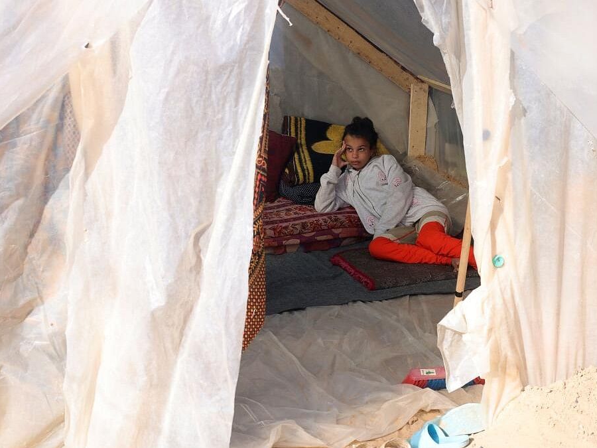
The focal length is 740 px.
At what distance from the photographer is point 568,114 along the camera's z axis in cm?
207

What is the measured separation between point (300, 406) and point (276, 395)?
0.11m

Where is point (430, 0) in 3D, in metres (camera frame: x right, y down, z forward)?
(0.35, -0.60, 1.98)

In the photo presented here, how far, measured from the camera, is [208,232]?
195 cm

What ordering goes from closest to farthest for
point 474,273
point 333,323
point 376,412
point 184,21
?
point 184,21 → point 376,412 → point 333,323 → point 474,273

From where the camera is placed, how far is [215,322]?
1930 millimetres

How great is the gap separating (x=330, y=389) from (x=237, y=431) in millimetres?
440

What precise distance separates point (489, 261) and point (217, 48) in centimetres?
95

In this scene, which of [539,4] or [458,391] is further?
[458,391]

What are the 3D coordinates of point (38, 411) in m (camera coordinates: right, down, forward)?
(-0.74, 0.53, 2.11)

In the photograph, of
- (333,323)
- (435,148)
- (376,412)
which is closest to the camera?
(376,412)

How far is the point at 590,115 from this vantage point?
80.2 inches

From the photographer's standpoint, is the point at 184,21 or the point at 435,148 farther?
the point at 435,148

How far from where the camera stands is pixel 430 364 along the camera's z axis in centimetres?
282

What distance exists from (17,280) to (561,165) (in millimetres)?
1554

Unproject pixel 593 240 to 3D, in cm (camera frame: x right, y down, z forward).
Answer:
(85, 5, 213)

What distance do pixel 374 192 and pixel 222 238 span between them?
247 centimetres

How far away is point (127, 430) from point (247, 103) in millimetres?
914

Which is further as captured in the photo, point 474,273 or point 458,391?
point 474,273

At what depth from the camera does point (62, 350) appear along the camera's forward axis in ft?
6.77

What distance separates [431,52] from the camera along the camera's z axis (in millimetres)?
3927

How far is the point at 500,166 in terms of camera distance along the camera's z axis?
2057mm

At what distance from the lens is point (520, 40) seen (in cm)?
200
